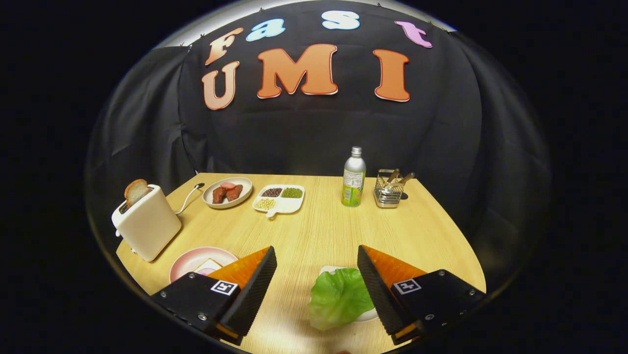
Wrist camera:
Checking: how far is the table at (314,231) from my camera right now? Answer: 39.3 cm
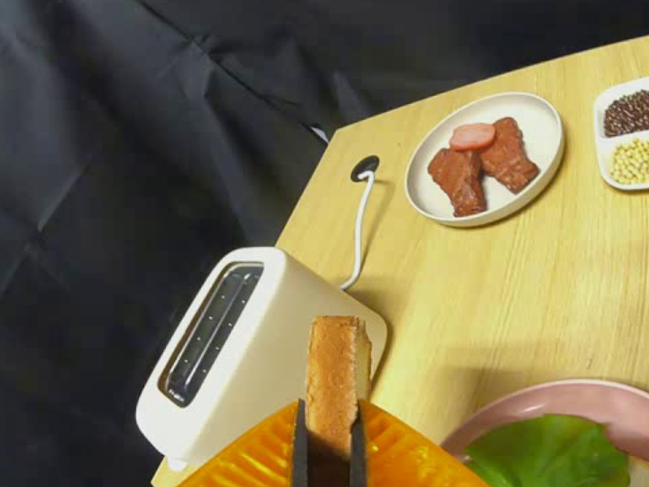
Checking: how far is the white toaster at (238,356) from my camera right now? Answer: 31.1 cm
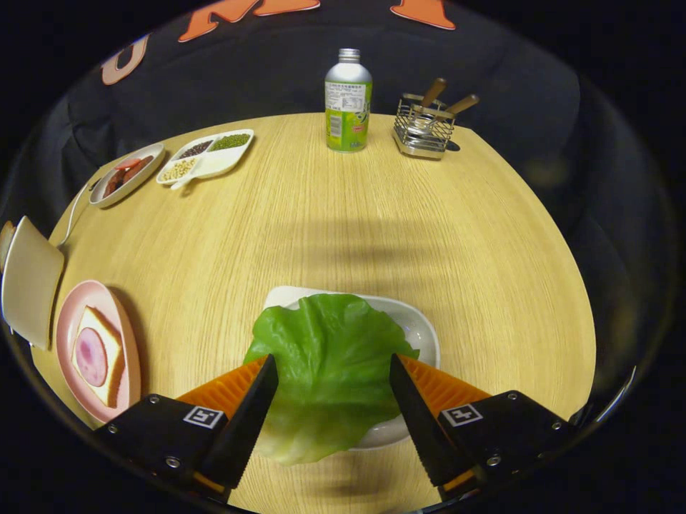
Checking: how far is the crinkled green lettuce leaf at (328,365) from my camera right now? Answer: 13.1 cm
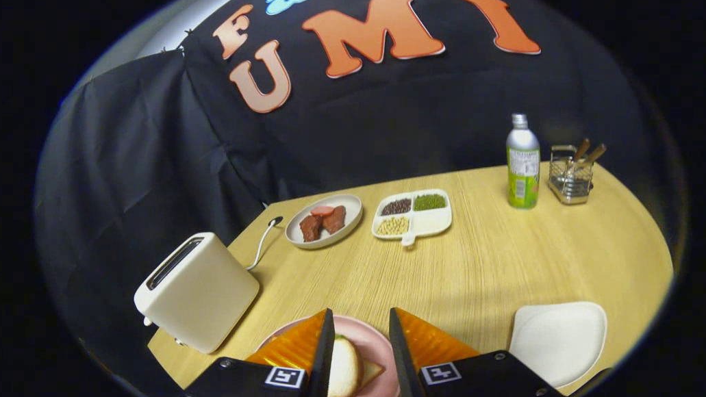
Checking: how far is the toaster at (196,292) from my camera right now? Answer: 26.2 cm
